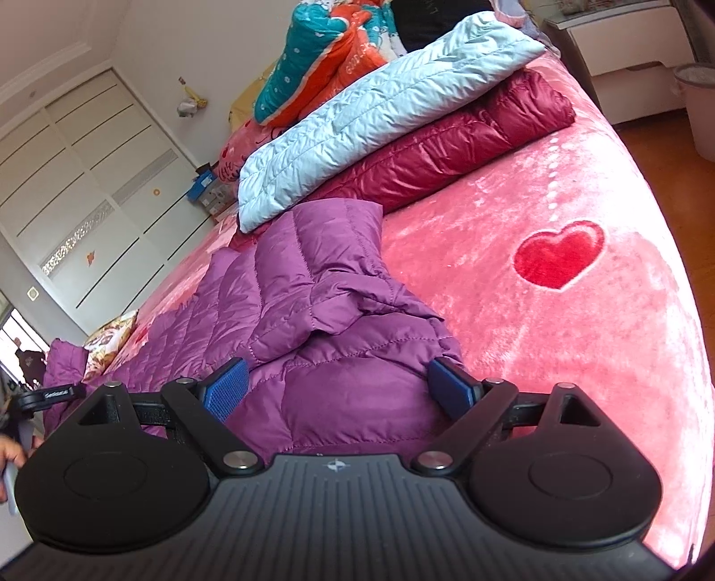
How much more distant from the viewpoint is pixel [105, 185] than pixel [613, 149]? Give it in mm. The gap is 1725 millimetres.
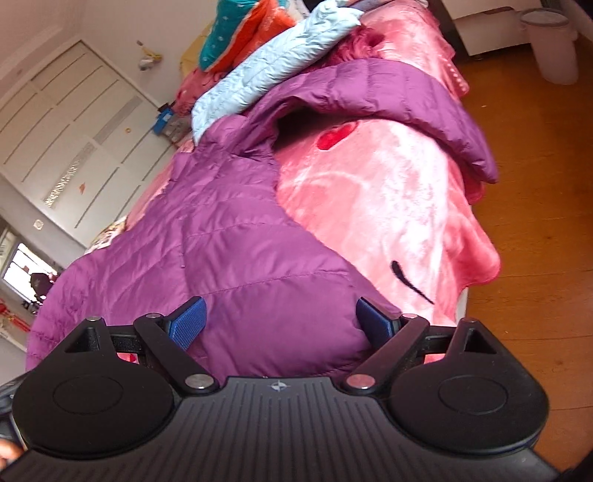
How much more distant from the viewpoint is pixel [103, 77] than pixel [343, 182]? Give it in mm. The gap is 1748 millimetres.
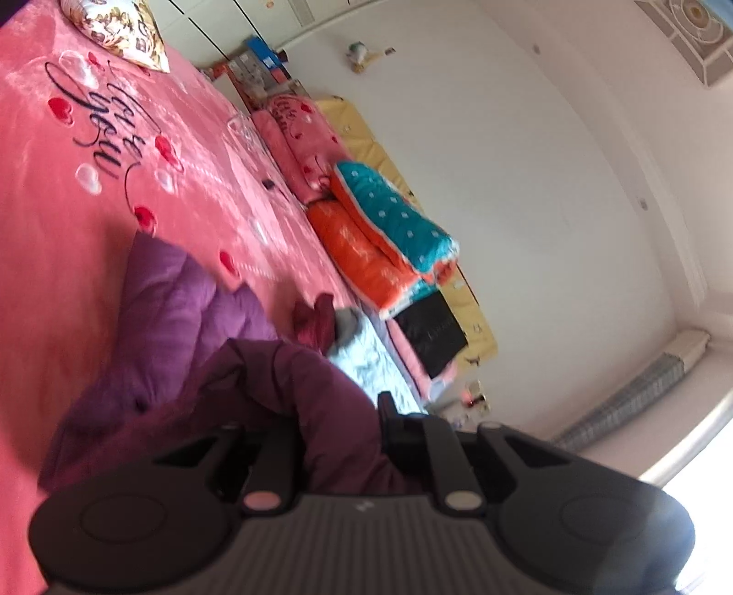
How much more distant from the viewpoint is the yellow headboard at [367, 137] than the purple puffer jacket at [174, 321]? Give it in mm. The gap is 1620 millimetres.
